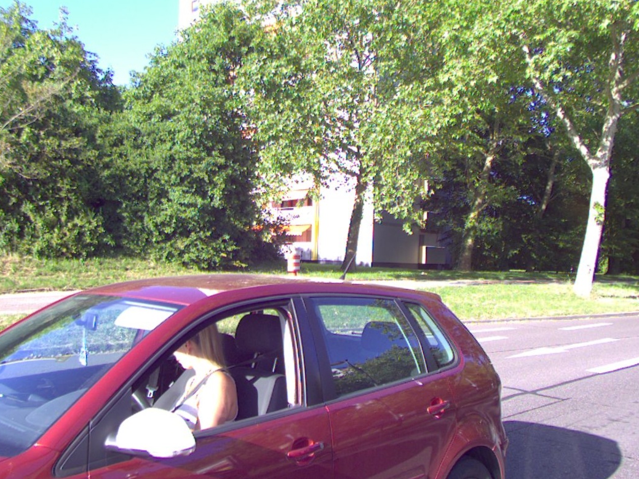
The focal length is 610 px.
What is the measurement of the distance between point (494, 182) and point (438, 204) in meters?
3.84

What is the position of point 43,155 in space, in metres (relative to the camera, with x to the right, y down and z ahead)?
(-9.52, -2.80, 20.17)

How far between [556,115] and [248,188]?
14.8 meters

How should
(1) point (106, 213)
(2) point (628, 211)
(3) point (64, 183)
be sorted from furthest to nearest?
(2) point (628, 211)
(1) point (106, 213)
(3) point (64, 183)

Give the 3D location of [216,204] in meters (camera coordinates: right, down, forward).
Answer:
(-3.96, -1.27, 22.84)

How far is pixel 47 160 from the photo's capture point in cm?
1983

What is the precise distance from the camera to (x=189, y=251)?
2178 cm

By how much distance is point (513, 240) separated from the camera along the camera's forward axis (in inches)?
1613

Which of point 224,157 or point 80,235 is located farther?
point 224,157

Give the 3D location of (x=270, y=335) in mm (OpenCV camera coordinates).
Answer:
(-331, 618, 4051)

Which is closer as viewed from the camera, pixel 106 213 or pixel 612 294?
pixel 106 213

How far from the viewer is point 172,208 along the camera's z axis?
21233 millimetres

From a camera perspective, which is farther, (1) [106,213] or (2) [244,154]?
(2) [244,154]

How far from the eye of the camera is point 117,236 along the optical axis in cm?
2131

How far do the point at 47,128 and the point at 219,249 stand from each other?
761cm

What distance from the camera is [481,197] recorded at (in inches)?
1462

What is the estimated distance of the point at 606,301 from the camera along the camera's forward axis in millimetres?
21932

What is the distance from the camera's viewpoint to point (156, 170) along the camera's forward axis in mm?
22172

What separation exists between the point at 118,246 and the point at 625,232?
37394 mm

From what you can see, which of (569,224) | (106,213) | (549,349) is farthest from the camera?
(569,224)

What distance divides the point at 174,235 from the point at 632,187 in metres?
35.4

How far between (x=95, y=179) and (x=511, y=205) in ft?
99.2

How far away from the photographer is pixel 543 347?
12142 millimetres
